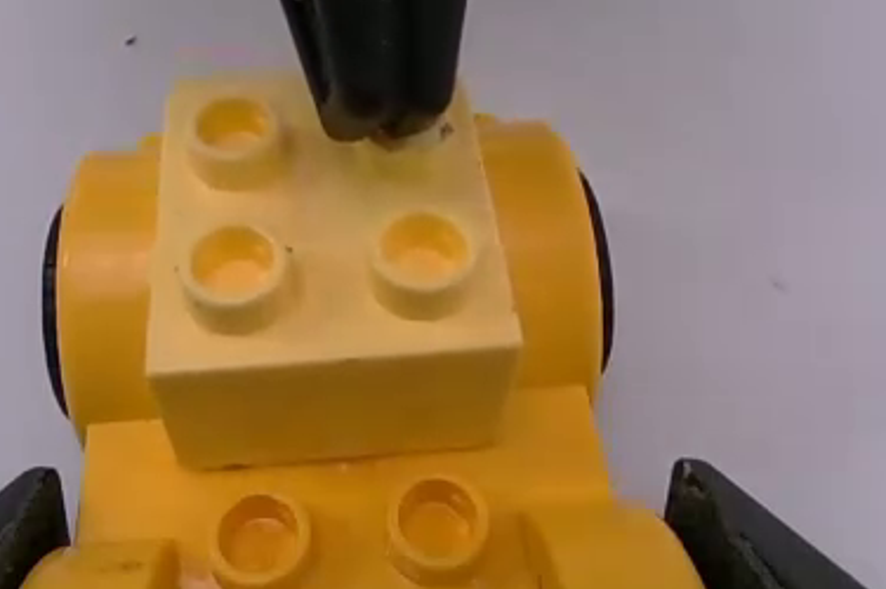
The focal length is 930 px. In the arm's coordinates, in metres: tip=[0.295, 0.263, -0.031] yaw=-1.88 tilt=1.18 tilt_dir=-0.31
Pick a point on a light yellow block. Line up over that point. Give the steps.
Light yellow block: at (328, 312)
Spot straight below the gripper: (372, 519)
Error right in the image: about -0.004 m
Error up in the image: about 0.008 m
Image right, in the arm's axes = (cos(yaw), sin(yaw)) = (cos(-1.88), sin(-1.88)) = (-0.304, -0.953)
Image up, in the arm's axes = (-sin(yaw), cos(yaw)) = (0.953, -0.304)
Move = error right * image right + error up * image up = -0.004 * (-0.304, -0.953) + 0.008 * (0.953, -0.304) = (0.009, 0.001) m
New position = tip + move = (0.295, 0.263) + (0.009, 0.001) = (0.304, 0.264) m
Length of the move = sqrt(0.009^2 + 0.001^2) = 0.009 m
Lined up to begin with (within 0.02 m)? 0.009 < 0.02, so yes
